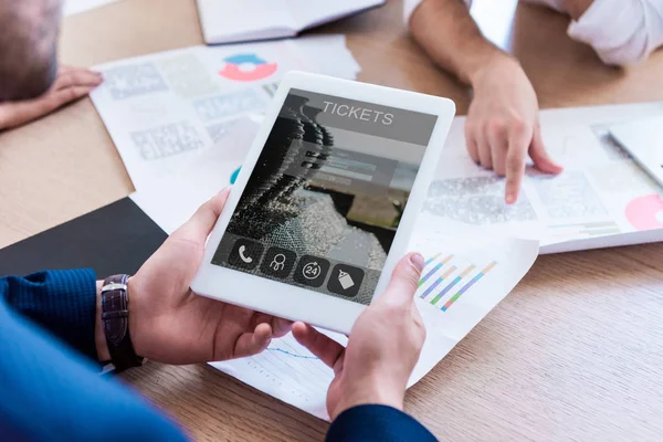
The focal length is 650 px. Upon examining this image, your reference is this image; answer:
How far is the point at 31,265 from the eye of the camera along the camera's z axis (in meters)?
0.62

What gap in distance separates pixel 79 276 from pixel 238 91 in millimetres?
367

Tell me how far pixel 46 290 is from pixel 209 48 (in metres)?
0.49

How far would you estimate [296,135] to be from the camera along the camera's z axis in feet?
1.94

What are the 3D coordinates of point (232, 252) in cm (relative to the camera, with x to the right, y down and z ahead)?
(-8, 3, 54)

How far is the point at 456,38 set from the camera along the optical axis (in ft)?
2.91

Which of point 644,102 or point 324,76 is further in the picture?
point 644,102

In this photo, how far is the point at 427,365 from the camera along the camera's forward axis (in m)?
0.54

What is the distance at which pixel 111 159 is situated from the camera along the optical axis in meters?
0.75

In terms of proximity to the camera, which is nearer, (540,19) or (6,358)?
(6,358)

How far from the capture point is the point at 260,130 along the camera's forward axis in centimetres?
60

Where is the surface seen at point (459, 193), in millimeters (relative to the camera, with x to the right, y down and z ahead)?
(138, -29, 700)

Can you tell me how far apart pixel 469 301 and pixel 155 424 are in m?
0.36

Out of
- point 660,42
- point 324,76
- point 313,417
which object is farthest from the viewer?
point 660,42

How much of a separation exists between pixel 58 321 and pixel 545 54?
71cm

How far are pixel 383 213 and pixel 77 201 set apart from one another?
355mm

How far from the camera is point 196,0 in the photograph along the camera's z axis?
1019 mm

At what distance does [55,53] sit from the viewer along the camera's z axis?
434mm

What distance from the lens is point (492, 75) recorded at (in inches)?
31.3

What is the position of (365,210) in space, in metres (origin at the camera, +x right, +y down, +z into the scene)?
(0.03, -0.01, 0.54)

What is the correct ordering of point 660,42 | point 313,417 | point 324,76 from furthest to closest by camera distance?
point 660,42
point 324,76
point 313,417

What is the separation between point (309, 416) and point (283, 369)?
50 millimetres

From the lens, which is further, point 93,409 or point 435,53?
point 435,53
